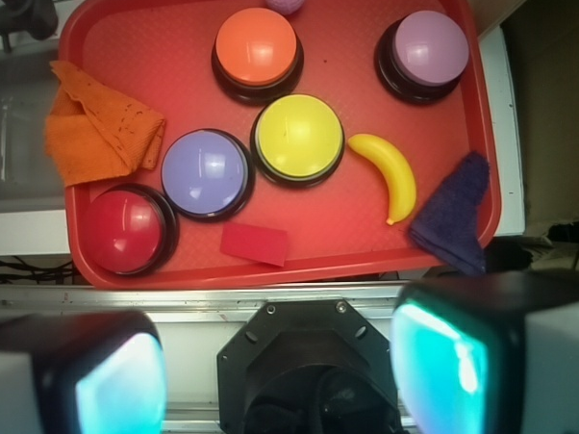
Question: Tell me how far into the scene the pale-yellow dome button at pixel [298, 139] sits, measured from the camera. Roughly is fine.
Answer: 28 cm

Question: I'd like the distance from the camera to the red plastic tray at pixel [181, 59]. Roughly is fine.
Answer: 32 cm

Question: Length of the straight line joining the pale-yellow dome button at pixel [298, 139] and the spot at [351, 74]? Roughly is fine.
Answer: 11 cm

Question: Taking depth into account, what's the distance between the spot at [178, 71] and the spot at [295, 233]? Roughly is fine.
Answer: 21 cm

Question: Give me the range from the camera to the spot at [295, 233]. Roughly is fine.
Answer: 31 cm

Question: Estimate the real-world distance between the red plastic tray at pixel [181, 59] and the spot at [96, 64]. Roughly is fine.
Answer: 9 cm

